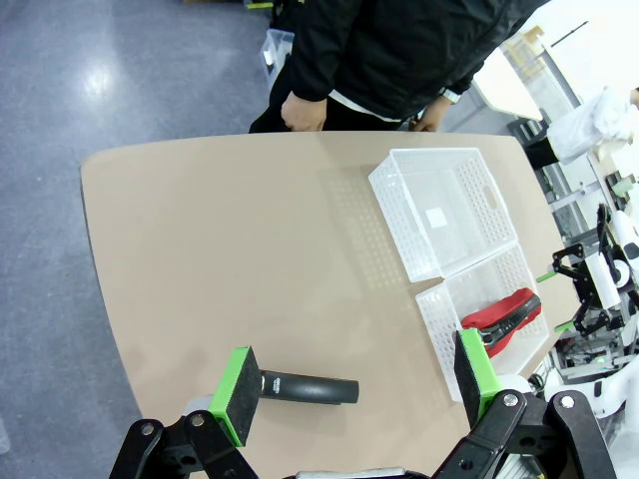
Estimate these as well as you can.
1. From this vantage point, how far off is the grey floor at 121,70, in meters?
I'd estimate 1.356 m.
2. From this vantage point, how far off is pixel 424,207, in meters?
I'd estimate 0.655 m.
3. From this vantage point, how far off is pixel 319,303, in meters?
I'd estimate 0.477 m.
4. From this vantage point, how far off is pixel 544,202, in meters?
I'd estimate 1.013 m.
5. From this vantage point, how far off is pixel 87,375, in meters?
I'd estimate 0.952 m.
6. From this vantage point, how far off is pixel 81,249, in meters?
I'd estimate 1.070 m.
